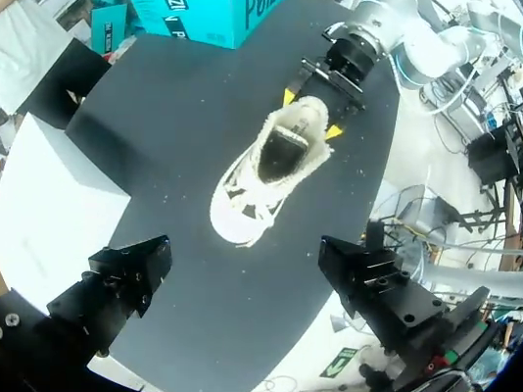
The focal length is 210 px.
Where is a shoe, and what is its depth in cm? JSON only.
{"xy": [289, 149], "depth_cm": 26.2}
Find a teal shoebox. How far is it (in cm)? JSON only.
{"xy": [175, 4], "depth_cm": 30.9}
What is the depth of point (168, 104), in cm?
37.2
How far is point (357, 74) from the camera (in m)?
0.245
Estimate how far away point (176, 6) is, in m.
0.313
